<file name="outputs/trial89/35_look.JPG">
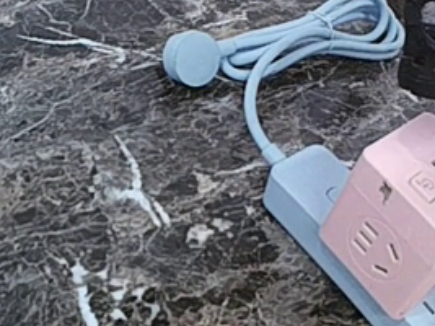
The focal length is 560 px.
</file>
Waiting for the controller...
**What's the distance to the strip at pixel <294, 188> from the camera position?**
It's about 28.9 centimetres away.

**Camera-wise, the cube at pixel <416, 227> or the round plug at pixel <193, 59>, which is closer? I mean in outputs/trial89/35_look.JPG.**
The cube.

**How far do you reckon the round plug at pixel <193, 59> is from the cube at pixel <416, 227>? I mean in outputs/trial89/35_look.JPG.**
Just about 19.3 centimetres.

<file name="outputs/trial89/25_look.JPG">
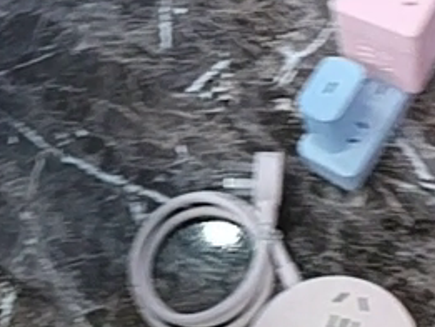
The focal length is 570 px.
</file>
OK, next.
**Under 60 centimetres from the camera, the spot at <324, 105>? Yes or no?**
yes

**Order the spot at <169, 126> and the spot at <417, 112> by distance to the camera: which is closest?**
I'd say the spot at <417, 112>.

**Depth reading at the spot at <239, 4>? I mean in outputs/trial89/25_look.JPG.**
The depth is 47.7 centimetres.

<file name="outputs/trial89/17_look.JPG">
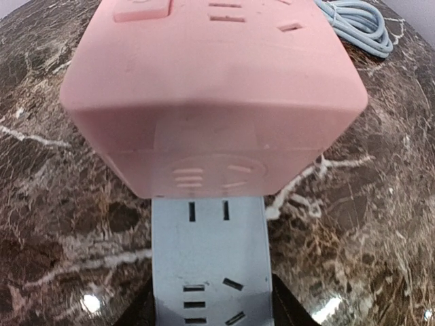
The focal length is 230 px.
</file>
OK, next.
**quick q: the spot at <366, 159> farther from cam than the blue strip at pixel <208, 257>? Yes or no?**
yes

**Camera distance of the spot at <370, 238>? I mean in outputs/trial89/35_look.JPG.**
About 24.0 centimetres from the camera.

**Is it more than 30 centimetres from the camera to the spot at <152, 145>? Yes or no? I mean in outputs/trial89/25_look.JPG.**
yes

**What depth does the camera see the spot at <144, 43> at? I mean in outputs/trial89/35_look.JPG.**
39.9 centimetres or so.

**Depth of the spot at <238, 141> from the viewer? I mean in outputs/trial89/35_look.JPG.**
Looks like 34.6 centimetres.

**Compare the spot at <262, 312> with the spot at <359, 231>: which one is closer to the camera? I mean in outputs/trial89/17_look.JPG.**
Going with the spot at <262, 312>.

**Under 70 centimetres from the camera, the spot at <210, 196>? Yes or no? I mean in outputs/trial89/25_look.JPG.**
yes

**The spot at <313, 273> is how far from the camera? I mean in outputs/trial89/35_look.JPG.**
That's 29.0 centimetres.

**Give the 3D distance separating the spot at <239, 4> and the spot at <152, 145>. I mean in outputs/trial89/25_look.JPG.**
That's roughly 14.6 centimetres.

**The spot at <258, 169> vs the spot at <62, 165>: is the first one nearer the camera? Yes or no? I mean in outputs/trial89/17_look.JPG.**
yes

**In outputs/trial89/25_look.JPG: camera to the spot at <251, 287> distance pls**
That's 34.5 centimetres.

